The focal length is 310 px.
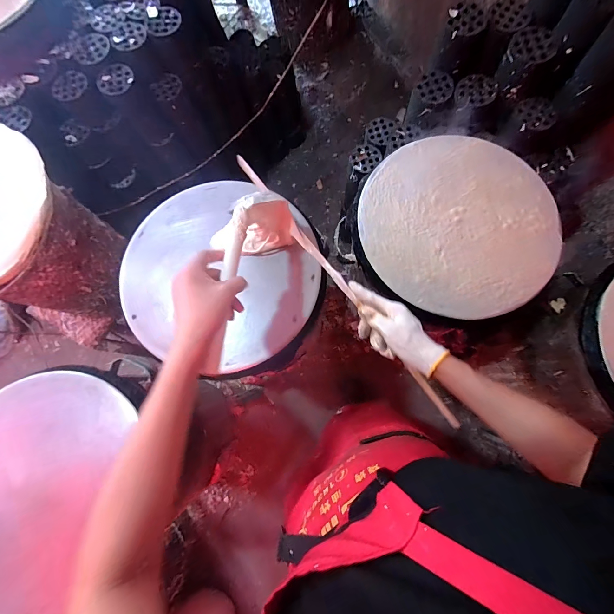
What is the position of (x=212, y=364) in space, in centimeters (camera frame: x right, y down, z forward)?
(-10.9, 6.7, 36.7)

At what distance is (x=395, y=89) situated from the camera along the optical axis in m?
1.599

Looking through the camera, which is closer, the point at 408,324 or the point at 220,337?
the point at 220,337

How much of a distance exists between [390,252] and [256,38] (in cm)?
181.3

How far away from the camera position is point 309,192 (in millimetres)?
1526

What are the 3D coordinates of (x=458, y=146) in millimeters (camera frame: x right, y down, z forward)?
(300, -317, 612)

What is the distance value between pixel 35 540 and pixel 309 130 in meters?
1.644

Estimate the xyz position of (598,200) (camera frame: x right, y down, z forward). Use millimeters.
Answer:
(1089, -397, 1131)

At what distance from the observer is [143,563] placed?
0.864 ft

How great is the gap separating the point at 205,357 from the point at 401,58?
6.197 feet

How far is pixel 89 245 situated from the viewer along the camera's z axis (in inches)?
30.24

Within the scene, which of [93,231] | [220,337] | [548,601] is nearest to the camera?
[548,601]

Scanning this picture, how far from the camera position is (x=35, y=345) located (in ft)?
4.721

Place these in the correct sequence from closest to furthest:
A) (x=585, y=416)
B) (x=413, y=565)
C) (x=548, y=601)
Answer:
(x=548, y=601), (x=413, y=565), (x=585, y=416)

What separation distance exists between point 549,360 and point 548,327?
75 mm

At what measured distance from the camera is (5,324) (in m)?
1.416

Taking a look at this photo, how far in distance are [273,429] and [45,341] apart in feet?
3.543

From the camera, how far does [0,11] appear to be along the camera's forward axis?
84.3 cm

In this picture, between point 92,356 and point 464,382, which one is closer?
point 464,382

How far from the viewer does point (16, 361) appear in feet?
4.713

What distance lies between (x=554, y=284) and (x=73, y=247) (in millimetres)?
1109

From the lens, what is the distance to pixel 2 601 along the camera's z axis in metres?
0.509

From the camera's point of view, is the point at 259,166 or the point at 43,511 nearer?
the point at 43,511
